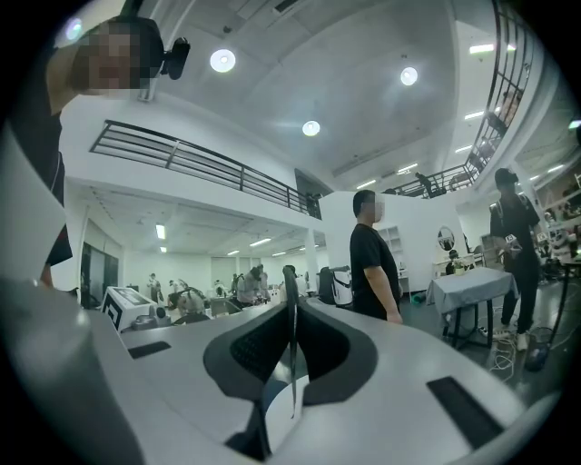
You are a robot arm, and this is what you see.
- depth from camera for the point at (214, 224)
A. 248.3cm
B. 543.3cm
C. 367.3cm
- C.
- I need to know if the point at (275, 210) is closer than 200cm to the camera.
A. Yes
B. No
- B.
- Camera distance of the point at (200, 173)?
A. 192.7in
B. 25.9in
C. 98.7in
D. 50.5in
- C.
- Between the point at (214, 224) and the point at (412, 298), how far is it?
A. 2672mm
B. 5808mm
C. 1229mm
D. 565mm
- B.
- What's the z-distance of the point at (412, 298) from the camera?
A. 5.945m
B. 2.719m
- B.
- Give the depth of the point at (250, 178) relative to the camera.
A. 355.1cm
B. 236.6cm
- A.
